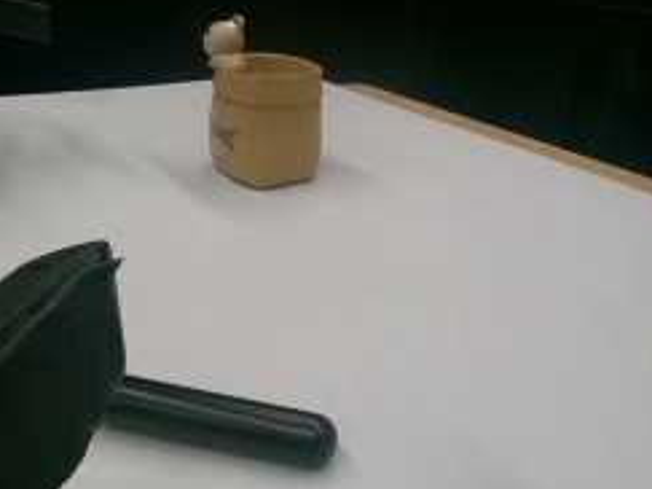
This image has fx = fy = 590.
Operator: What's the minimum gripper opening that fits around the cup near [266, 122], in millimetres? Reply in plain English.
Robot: The real width of the cup near [266, 122] is roughly 72 mm.
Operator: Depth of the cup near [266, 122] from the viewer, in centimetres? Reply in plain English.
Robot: From the viewpoint of this photo, the cup near [266, 122] is 38 cm away.
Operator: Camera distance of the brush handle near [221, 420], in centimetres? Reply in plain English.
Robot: In camera coordinates, the brush handle near [221, 420] has a depth of 18 cm.
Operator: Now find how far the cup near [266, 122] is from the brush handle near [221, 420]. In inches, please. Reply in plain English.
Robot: The brush handle near [221, 420] and the cup near [266, 122] are 9 in apart.
